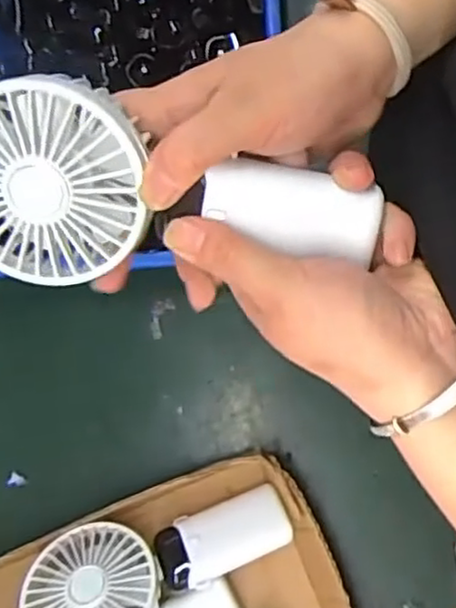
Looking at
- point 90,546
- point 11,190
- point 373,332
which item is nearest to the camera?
point 373,332

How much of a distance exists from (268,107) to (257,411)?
1.109 feet

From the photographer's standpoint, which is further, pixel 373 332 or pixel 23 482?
pixel 23 482

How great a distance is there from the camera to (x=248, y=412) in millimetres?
564

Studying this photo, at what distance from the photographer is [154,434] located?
1.871ft

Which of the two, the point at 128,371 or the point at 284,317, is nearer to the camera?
the point at 284,317

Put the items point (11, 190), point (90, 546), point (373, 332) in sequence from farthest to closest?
point (90, 546), point (11, 190), point (373, 332)

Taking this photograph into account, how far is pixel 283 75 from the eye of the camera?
0.883 feet

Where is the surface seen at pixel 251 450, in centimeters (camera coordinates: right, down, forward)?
(2.0, 11.3, 55.8)

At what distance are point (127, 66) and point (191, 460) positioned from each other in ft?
1.039

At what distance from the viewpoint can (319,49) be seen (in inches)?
10.71

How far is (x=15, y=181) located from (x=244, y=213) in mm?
94

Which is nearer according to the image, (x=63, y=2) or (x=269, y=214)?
(x=269, y=214)

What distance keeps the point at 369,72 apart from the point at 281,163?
55 millimetres

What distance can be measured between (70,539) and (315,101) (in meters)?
0.385

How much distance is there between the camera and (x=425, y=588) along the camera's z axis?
540mm

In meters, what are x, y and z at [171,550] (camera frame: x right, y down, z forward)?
(-0.039, 0.174, 0.522)

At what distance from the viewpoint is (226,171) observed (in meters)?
0.289

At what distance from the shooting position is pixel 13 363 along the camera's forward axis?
574 millimetres

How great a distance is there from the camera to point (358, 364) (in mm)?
263

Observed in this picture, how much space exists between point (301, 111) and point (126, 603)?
35.9 cm

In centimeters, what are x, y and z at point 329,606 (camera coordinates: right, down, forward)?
(7.2, 20.9, 50.0)

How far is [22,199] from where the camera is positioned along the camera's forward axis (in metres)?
0.291
